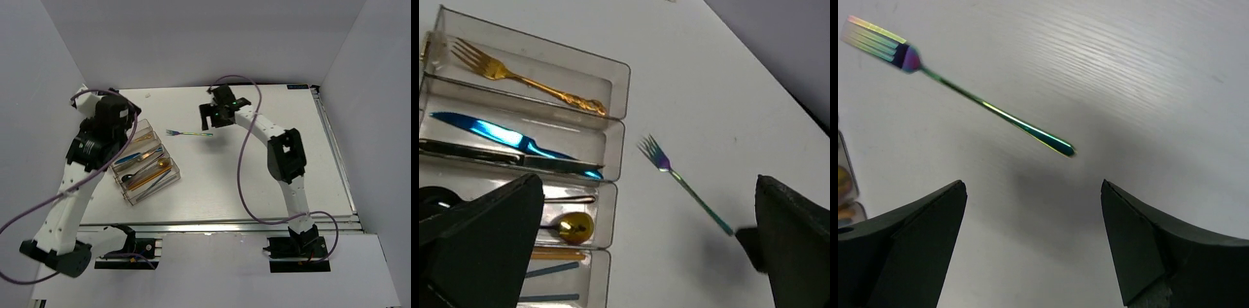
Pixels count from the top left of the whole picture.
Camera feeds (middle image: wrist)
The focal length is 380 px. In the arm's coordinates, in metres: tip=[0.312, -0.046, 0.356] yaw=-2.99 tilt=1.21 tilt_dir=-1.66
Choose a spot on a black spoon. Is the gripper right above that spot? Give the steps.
Black spoon: pixel (426, 203)
Going straight down, the gripper lands at: (497, 218)
Offset right in the picture ≈ -0.075 m
Offset up in the picture ≈ 0.012 m
Picture right, in the arm's axes = (cos(yaw), sin(yaw)) = (cos(-2.99), sin(-2.99)) = (-0.989, -0.151)
Picture up, in the arm's axes = (-sin(yaw), cos(yaw)) = (0.151, -0.989)
Move = offset right × picture right + offset up × picture up = -0.075 × (-0.989, -0.151) + 0.012 × (0.151, -0.989) = (0.076, -0.001) m
Goal = tip + move = (0.312, -0.046) + (0.076, -0.001) = (0.388, -0.047) m
Distance to move = √(0.076² + (-0.001)²) = 0.076 m
Lined up (within 0.02 m)? 0.076 ≥ 0.02, so no
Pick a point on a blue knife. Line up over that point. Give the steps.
Blue knife: pixel (504, 137)
Going straight down, the gripper lands at: (497, 218)
Offset right in the picture ≈ -0.001 m
Offset up in the picture ≈ 0.097 m
Picture right, in the arm's axes = (cos(yaw), sin(yaw)) = (cos(-2.99), sin(-2.99)) = (-0.989, -0.151)
Picture up, in the arm's axes = (-sin(yaw), cos(yaw)) = (0.151, -0.989)
Move = offset right × picture right + offset up × picture up = -0.001 × (-0.989, -0.151) + 0.097 × (0.151, -0.989) = (0.016, -0.096) m
Goal = tip + move = (0.312, -0.046) + (0.016, -0.096) = (0.328, -0.142) m
Distance to move = √(0.016² + (-0.096)²) = 0.097 m
Lined up already (within 0.02 m)? 0.097 ≥ 0.02, so no
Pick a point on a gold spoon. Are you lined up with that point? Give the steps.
Gold spoon: pixel (574, 226)
Going straight down, the gripper lands at: (497, 218)
Offset right in the picture ≈ 0.088 m
Offset up in the picture ≈ -0.008 m
Picture right, in the arm's axes = (cos(yaw), sin(yaw)) = (cos(-2.99), sin(-2.99)) = (-0.989, -0.151)
Picture up, in the arm's axes = (-sin(yaw), cos(yaw)) = (0.151, -0.989)
Move = offset right × picture right + offset up × picture up = 0.088 × (-0.989, -0.151) + (-0.008) × (0.151, -0.989) = (-0.088, -0.005) m
Goal = tip + move = (0.312, -0.046) + (-0.088, -0.005) = (0.224, -0.051) m
Distance to move = √((-0.088)² + (-0.005)²) = 0.088 m
Lined up (within 0.02 m)? 0.088 ≥ 0.02, so no
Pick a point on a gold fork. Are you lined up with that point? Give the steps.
Gold fork: pixel (524, 80)
Going straight down, the gripper lands at: (497, 218)
Offset right in the picture ≈ 0.014 m
Offset up in the picture ≈ 0.175 m
Picture right, in the arm's axes = (cos(yaw), sin(yaw)) = (cos(-2.99), sin(-2.99)) = (-0.989, -0.151)
Picture up, in the arm's axes = (-sin(yaw), cos(yaw)) = (0.151, -0.989)
Move = offset right × picture right + offset up × picture up = 0.014 × (-0.989, -0.151) + 0.175 × (0.151, -0.989) = (0.013, -0.175) m
Goal = tip + move = (0.312, -0.046) + (0.013, -0.175) = (0.325, -0.221) m
Distance to move = √(0.013² + (-0.175)²) = 0.175 m
Lined up (within 0.02 m)? 0.175 ≥ 0.02, so no
